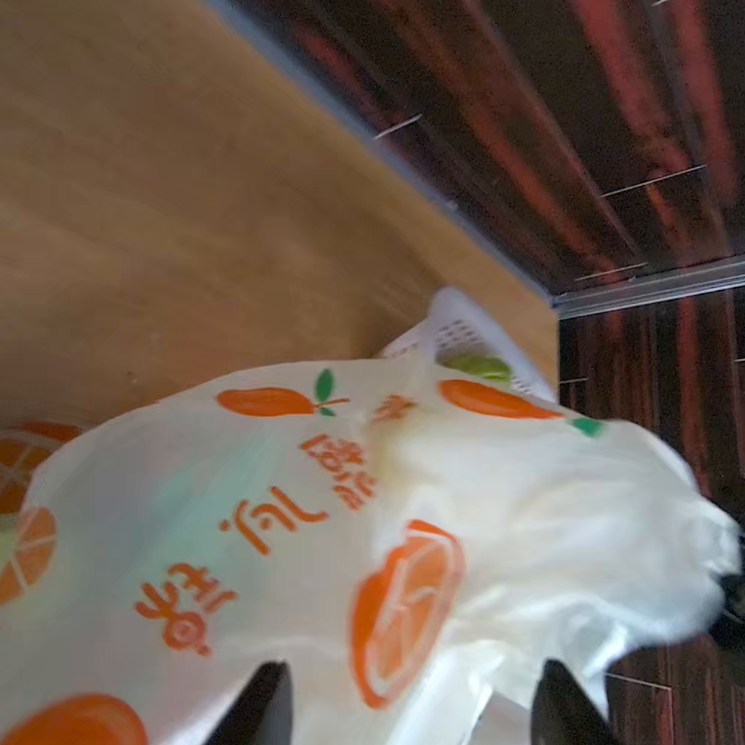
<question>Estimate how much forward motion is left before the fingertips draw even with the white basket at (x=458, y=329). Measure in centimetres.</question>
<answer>37.3</answer>
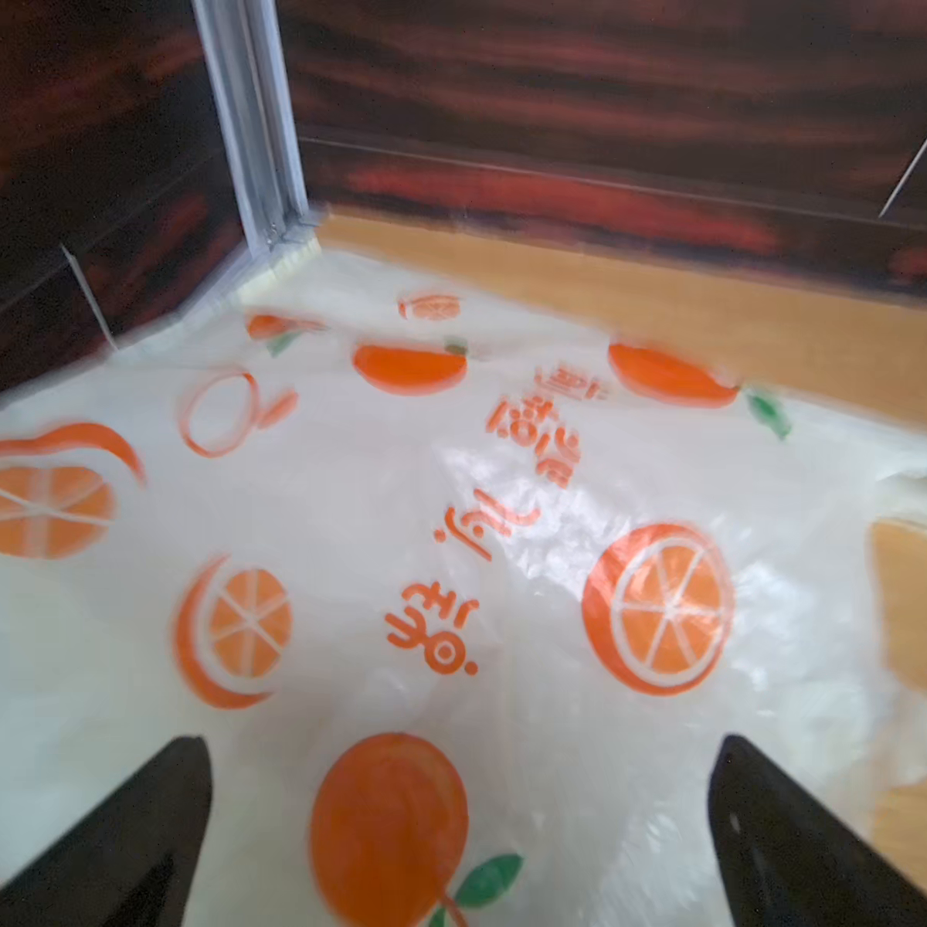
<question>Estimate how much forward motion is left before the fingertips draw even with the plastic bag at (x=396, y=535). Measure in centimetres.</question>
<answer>9.4</answer>
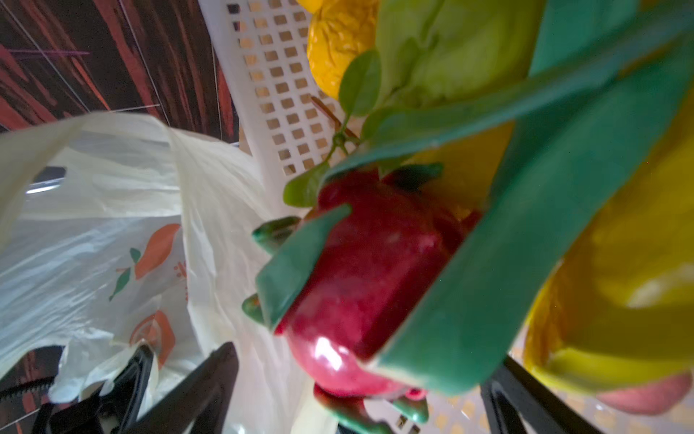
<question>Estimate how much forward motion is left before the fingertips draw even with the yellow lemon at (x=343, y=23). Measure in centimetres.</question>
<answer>9.3</answer>
